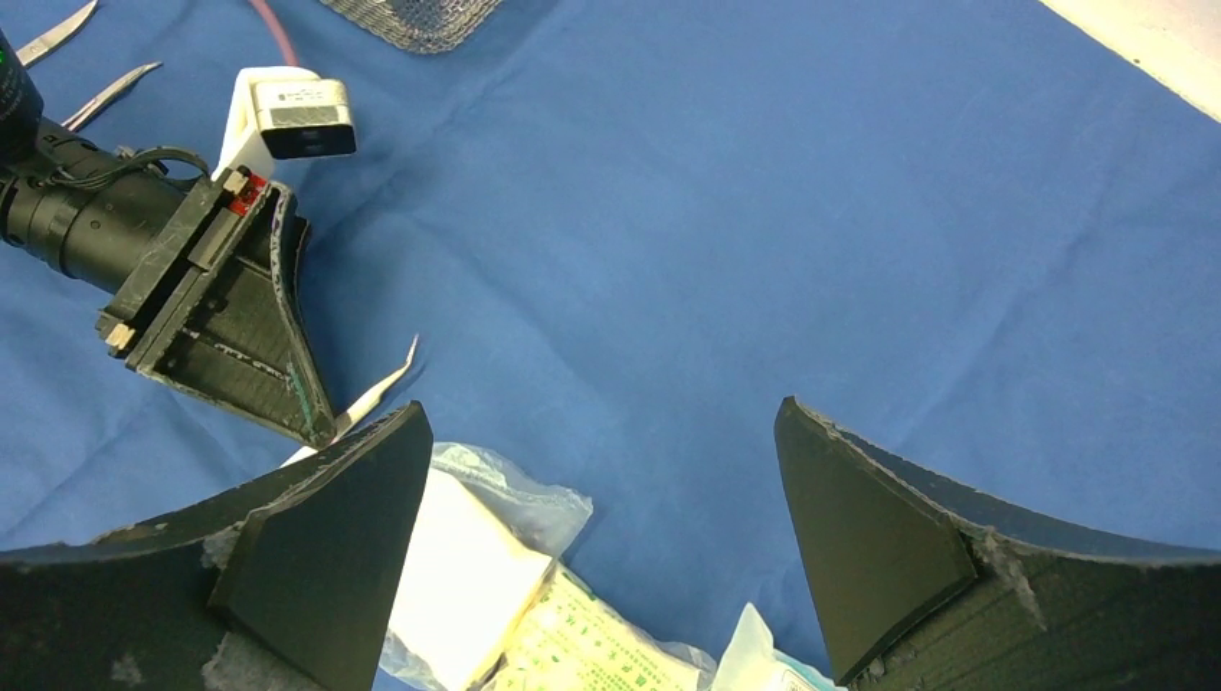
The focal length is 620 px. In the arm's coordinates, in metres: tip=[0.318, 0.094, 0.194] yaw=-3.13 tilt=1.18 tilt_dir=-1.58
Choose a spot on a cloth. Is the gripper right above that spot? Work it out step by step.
Cloth: pixel (688, 209)
Spot straight below the gripper: (581, 478)
Offset right in the picture ≈ 0.061 m
Offset up in the picture ≈ 0.155 m
Picture right, in the arm's axes = (cos(yaw), sin(yaw)) = (cos(-3.13), sin(-3.13)) = (-1.000, -0.012)
Picture up, in the arm's axes = (-sin(yaw), cos(yaw)) = (0.012, -1.000)
Move = offset right · picture right + offset up · picture up = 0.061 · (-1.000, -0.012) + 0.155 · (0.012, -1.000) = (-0.059, -0.156) m
New position = tip + move = (0.318, 0.094) + (-0.059, -0.156) = (0.259, -0.062) m
Distance to move = √((-0.059)² + (-0.156)²) = 0.167 m
Lined up (within 0.02 m)? 0.167 ≥ 0.02, so no
